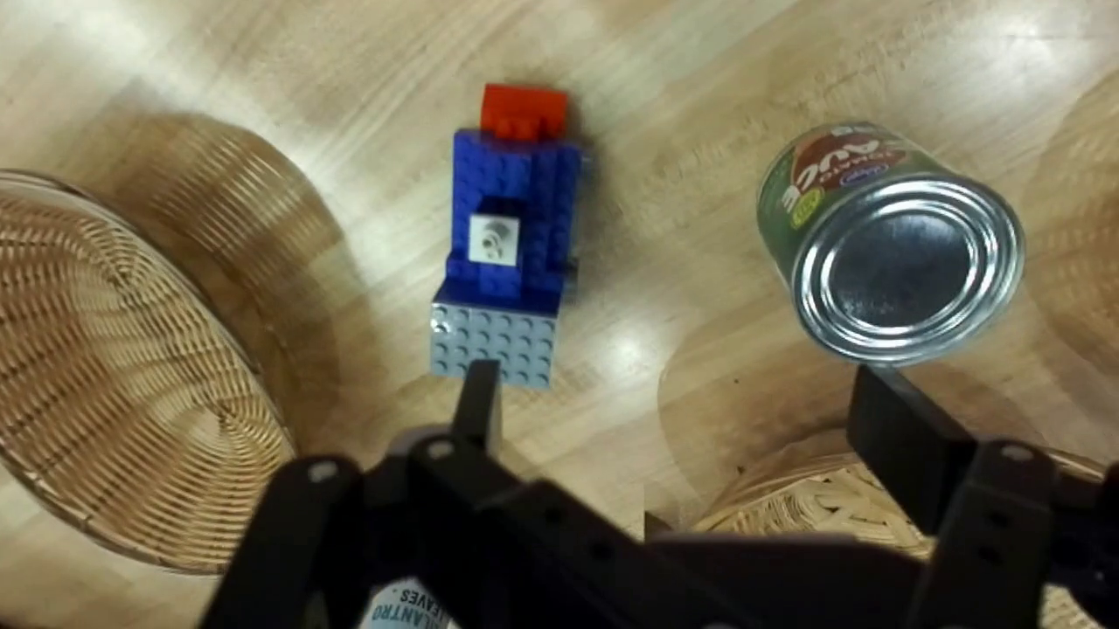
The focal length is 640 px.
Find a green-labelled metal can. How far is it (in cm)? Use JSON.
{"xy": [895, 243], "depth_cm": 19.3}
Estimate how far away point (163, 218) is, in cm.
30.3
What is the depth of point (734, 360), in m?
0.308
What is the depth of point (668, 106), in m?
0.254
